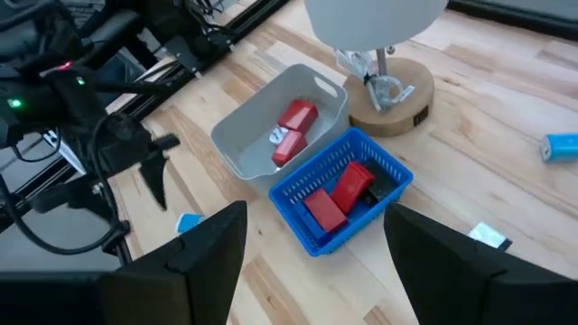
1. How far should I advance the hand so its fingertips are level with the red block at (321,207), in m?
0.261 m
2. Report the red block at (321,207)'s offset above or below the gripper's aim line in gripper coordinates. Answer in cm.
down: 14.2 cm
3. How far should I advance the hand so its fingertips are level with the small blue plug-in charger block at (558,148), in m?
0.222 m
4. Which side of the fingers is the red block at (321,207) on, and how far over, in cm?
right: 3.4 cm
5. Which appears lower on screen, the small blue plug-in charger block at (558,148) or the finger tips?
the finger tips
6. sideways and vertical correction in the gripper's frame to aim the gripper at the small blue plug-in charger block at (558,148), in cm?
right: 29.7 cm / down: 4.5 cm
